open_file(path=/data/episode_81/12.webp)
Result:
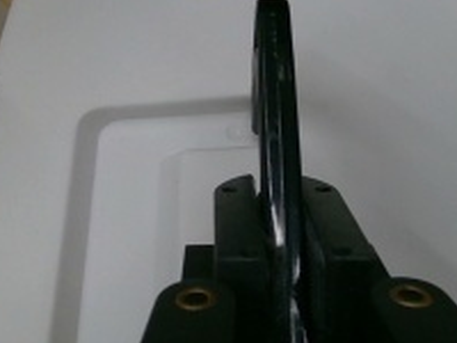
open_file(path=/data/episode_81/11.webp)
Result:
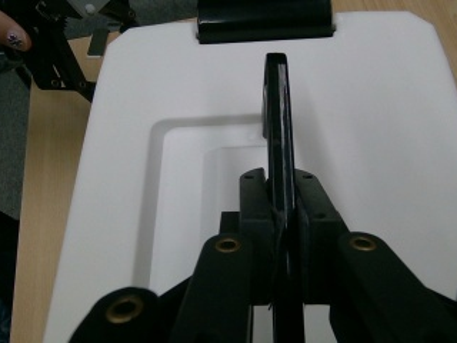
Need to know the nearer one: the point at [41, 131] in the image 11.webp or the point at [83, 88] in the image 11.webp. The point at [83, 88] in the image 11.webp
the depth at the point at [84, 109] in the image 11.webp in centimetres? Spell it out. Forty centimetres
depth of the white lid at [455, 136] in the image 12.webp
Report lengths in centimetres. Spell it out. Sixteen centimetres
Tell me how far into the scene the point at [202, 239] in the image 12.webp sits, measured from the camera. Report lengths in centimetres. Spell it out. Sixteen centimetres
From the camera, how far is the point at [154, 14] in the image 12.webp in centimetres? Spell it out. Nineteen centimetres
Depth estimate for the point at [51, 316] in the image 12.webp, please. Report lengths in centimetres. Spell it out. Fifteen centimetres
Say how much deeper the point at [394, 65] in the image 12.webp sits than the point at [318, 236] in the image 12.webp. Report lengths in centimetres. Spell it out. Nine centimetres
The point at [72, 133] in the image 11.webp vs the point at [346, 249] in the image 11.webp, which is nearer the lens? The point at [346, 249] in the image 11.webp
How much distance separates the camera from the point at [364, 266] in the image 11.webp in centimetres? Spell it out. Six centimetres
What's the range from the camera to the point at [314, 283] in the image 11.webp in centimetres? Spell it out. Seven centimetres
